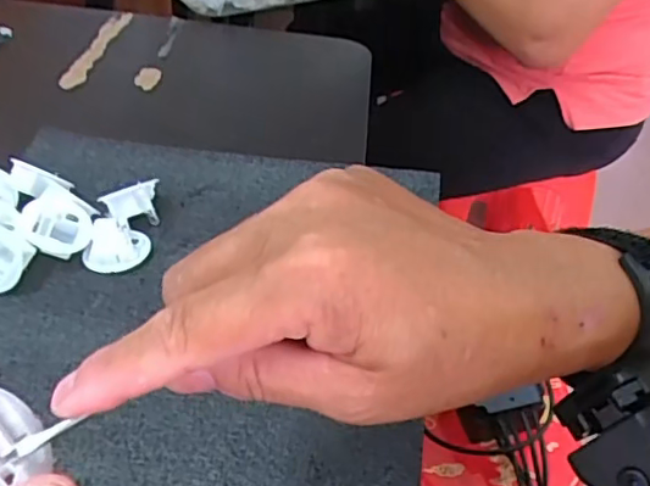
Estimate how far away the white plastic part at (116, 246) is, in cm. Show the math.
Opposite edges: (83, 251), (151, 251)
Physical size ≈ 3.6 cm
Size in pixels = 151 - 83 = 68 px
Focal length ≈ 690 px
Distance = focal length × physical size / size in pixels = 690 × 3.6 / 68 = 36.5 cm
